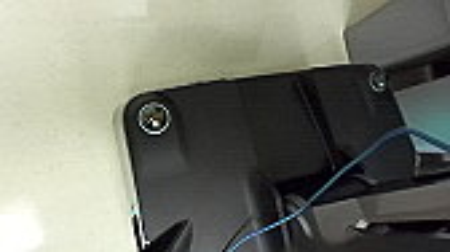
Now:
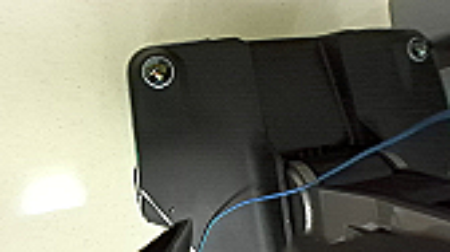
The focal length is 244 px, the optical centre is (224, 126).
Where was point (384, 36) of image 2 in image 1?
[349, 71]
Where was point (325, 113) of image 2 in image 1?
[308, 143]
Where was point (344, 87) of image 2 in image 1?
[322, 118]
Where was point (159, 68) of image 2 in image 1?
[156, 116]
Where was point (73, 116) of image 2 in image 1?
[50, 160]
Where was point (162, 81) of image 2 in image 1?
[159, 127]
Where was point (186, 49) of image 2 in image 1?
[179, 94]
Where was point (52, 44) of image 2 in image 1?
[23, 85]
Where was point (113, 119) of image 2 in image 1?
[95, 159]
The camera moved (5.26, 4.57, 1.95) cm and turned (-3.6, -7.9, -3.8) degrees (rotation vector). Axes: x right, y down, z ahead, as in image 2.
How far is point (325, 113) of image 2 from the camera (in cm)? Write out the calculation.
In image 1: (308, 143)
Lens distortion: small
Corrected for the turn = (308, 143) rotated by (3.6, 7.9, 3.8) degrees = (346, 135)
Parallax in y = 135 - 113 = 22 px
Pixels from centre = 135 - 126 = 9 px
Depth = (focal length × move down - pixels from centre × move ahead) / parallax = (244 × 4.57 - 9 × 1.95) / 22 = (1115.08 - 17.55) / 22 = 1097.53 / 22 = 49.9 cm
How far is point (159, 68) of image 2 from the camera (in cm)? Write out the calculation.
In image 1: (156, 116)
Lens distortion: small
Corrected for the turn = (156, 116) rotated by (3.6, 7.9, 3.8) degrees = (192, 98)
Parallax in x = 192 - 159 = 33 px
Pixels from centre = 192 - 224 = -32 px
Depth = (focal length × move right - pixels from centre × move ahead) / parallax = (244 × 5.26 - (-32) × 1.95) / 33 = (1283.44 - (-62.4)) / 33 = 1345.84 / 33 = 40.8 cm
